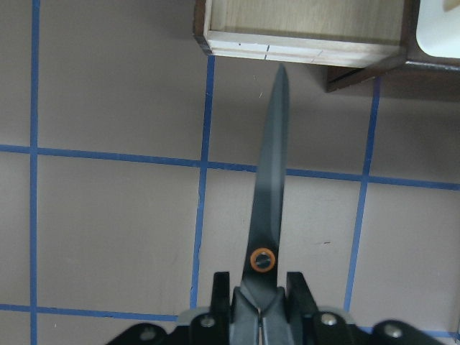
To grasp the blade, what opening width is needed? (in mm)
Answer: 12
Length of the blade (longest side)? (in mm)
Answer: 94
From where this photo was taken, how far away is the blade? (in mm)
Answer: 142
